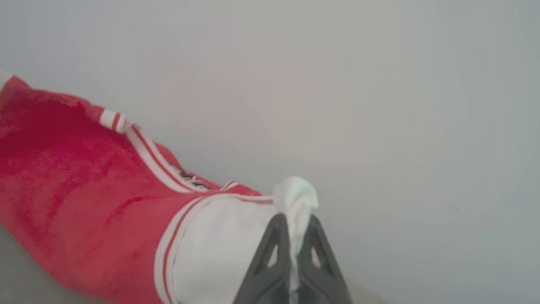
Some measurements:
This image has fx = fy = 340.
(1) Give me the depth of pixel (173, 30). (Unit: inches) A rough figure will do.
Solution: 16
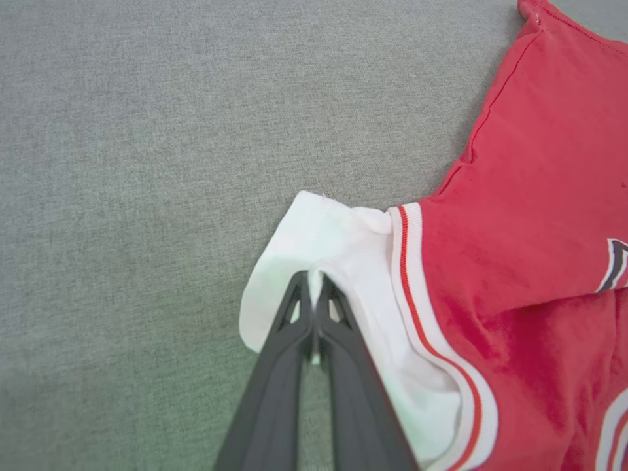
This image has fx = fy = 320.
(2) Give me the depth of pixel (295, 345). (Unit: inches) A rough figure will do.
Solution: 3
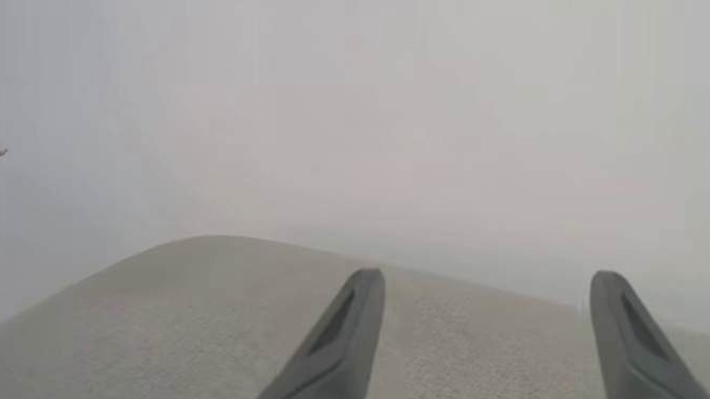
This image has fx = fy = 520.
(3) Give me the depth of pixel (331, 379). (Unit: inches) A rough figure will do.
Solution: 3
